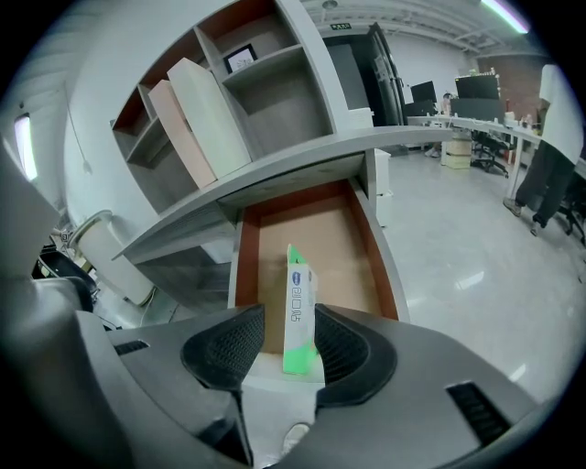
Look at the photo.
The estimated depth of the open drawer at x=377, y=248 from the camera is 134 mm.
In camera coordinates, the surface at x=169, y=274 has a depth of 568 mm.
The surface at x=181, y=248 is at a depth of 272 mm.
The depth of the surface at x=244, y=249 is 209 mm.
The direct distance between the open drawer at x=377, y=248 and the surface at x=275, y=308 works out to 163 mm.
The actual distance between the surface at x=382, y=170 and the surface at x=168, y=272 is close to 1320 mm.
Between the surface at x=275, y=308 and the surface at x=207, y=157, the greater distance from the camera belongs to the surface at x=207, y=157.
